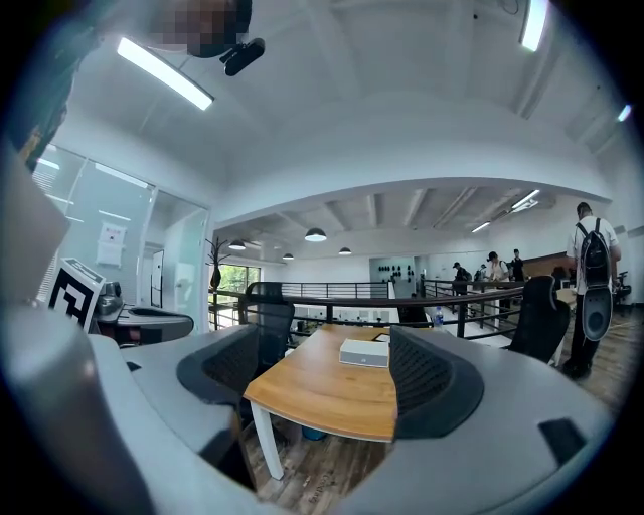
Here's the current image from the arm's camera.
Query: What is the distance between the camera and the spot at x=352, y=167?
a) 1.60 m
b) 1.04 m
Result: a
Query: What is the distance between the camera and the spot at x=213, y=153?
a) 1.26 m
b) 2.18 m
Result: b
Query: What is the distance between the camera and the spot at x=349, y=334?
a) 1.08 m
b) 1.56 m
Result: a
Query: What is the distance between the camera and the spot at x=414, y=206?
a) 4.51 m
b) 6.45 m
Result: a
